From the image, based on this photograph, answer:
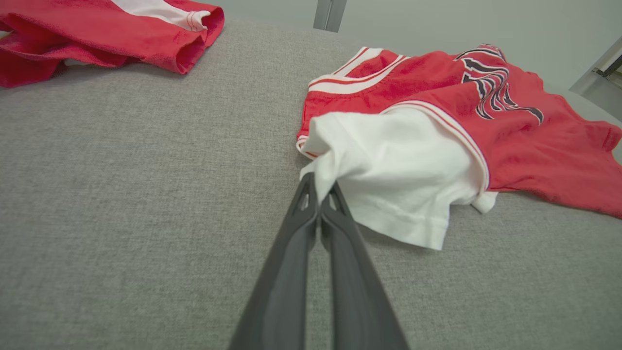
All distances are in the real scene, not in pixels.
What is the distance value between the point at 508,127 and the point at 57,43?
14.58 inches

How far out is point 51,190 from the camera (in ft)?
0.39

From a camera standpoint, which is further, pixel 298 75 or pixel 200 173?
pixel 298 75

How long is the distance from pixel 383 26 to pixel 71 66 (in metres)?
0.69

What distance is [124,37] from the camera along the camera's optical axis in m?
0.18

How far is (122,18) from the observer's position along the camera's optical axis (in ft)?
0.67

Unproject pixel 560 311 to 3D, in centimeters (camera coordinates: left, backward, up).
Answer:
(-15.9, -14.0, -9.1)

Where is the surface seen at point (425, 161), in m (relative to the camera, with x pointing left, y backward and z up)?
(-0.064, -0.131, 0.004)

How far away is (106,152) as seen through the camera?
139 mm

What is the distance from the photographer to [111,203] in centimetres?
12.2

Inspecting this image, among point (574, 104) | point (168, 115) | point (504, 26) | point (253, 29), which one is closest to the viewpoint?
point (168, 115)

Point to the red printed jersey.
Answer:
[534, 141]

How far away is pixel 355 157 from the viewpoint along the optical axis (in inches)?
4.53

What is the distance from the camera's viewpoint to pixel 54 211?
113 millimetres

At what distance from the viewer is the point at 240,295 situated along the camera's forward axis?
0.11m

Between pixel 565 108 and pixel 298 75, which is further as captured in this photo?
pixel 565 108

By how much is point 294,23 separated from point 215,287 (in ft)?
2.23

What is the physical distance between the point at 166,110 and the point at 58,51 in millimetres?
90
